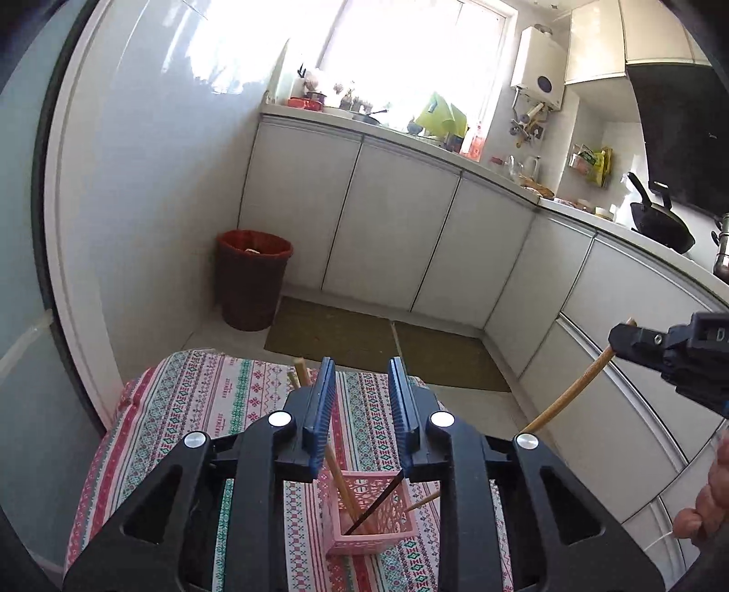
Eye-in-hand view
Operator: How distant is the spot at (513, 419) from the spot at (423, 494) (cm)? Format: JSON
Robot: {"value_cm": 76.1}
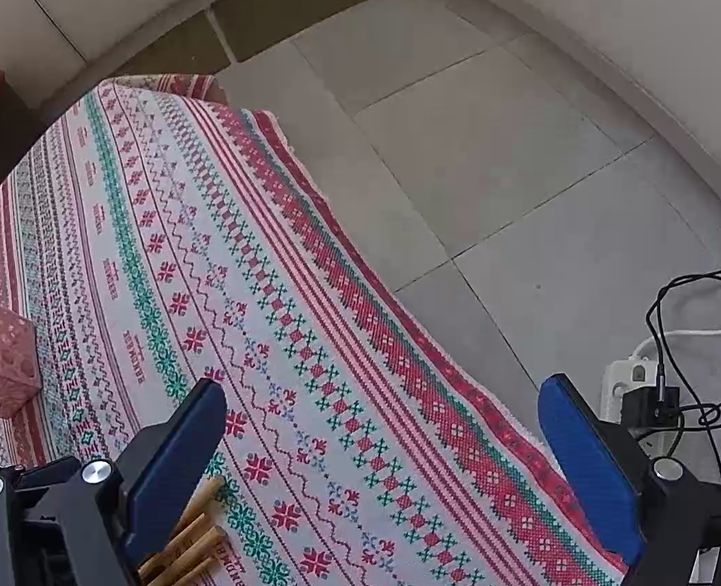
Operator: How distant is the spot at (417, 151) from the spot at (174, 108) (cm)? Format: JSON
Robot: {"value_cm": 34.3}
